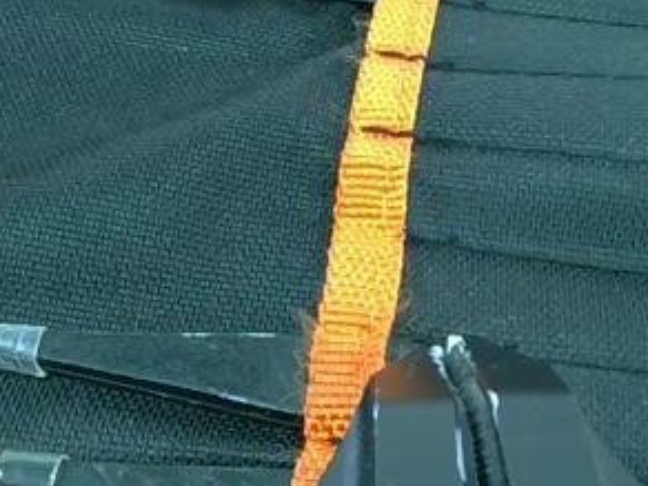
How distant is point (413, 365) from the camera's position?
0.282ft

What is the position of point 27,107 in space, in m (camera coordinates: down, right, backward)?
(-0.020, -0.044, -0.135)

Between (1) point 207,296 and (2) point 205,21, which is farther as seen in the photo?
(2) point 205,21

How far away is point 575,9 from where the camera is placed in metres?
0.141

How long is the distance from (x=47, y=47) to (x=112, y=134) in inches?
0.91

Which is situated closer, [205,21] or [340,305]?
[340,305]

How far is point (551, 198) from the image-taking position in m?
0.116

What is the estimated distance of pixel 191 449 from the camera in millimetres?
100

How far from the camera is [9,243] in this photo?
116 millimetres

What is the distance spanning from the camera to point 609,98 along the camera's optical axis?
12.4 centimetres

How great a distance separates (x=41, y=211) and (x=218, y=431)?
0.134ft

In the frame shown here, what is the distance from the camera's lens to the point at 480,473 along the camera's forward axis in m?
0.068

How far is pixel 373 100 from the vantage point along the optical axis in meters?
0.125

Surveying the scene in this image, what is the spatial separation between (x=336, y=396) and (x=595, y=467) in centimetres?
3.9

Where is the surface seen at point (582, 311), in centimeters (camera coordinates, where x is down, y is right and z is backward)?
(0.9, 3.3, -11.0)

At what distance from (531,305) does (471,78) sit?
1.43 inches

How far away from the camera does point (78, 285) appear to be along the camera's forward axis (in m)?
0.112

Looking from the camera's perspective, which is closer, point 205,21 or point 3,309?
point 3,309

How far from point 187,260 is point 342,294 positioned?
21mm

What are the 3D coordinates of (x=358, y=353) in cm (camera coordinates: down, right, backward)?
(1.3, 0.4, -10.4)

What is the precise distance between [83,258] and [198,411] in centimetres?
2.8
